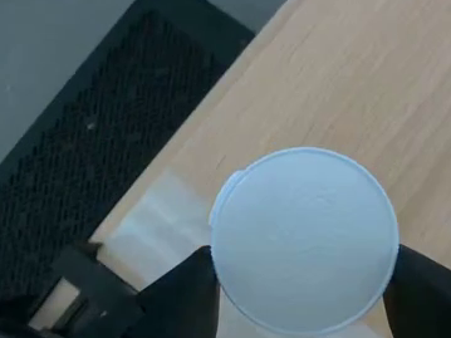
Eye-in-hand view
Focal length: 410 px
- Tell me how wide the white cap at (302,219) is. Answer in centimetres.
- approximately 4.4 centimetres
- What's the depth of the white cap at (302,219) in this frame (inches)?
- approximately 3.8 inches
